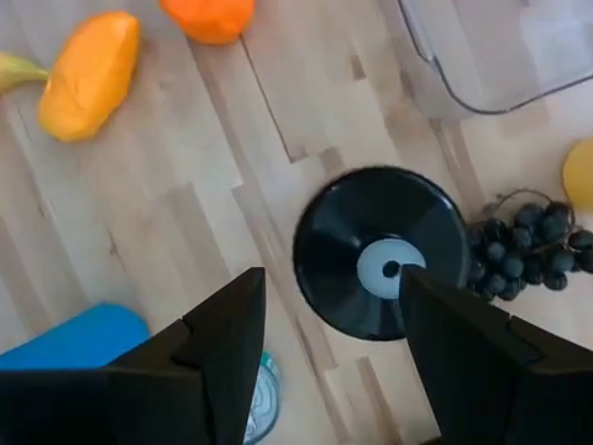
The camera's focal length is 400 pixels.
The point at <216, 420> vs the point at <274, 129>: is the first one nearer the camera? yes
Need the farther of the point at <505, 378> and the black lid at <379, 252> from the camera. black lid at <379, 252>
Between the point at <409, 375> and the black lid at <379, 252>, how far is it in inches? 10.9
